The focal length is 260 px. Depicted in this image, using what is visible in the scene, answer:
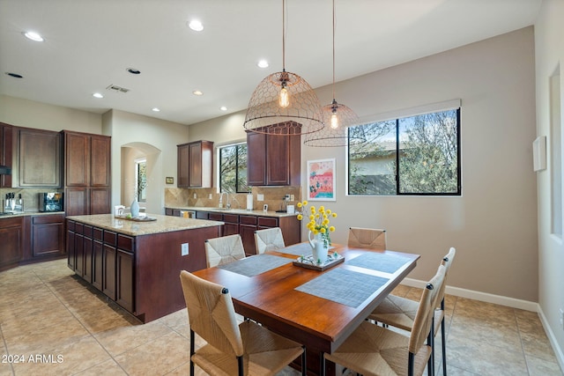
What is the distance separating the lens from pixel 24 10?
2553 mm

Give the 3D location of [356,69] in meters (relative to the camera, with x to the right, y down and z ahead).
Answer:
(1.06, -1.70, 3.78)

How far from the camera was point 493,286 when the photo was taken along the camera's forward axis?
2.97 meters

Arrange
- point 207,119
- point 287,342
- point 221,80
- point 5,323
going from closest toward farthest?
1. point 287,342
2. point 5,323
3. point 221,80
4. point 207,119

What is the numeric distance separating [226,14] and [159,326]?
312 cm

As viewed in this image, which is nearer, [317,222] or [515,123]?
[317,222]

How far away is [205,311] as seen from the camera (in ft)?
4.11

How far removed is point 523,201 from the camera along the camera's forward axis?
2.81 meters

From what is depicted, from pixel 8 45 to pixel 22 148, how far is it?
234cm

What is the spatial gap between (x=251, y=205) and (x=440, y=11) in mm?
4126

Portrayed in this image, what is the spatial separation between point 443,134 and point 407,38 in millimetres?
1265

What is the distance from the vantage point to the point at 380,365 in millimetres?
1299

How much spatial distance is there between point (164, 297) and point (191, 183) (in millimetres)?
3983

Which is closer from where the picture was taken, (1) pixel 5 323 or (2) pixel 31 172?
(1) pixel 5 323

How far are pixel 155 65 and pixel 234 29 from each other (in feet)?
4.95

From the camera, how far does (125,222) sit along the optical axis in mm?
3334

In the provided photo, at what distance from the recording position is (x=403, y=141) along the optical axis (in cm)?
369

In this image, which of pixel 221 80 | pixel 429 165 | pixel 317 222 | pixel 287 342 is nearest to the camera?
pixel 287 342

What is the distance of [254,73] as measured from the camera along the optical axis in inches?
156

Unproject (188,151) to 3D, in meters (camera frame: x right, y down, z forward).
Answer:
(-2.32, -0.89, 6.53)

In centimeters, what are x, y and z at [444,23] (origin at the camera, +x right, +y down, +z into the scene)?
(169, -172, 275)

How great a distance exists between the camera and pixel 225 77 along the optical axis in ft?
13.5

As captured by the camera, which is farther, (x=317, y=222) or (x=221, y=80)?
(x=221, y=80)
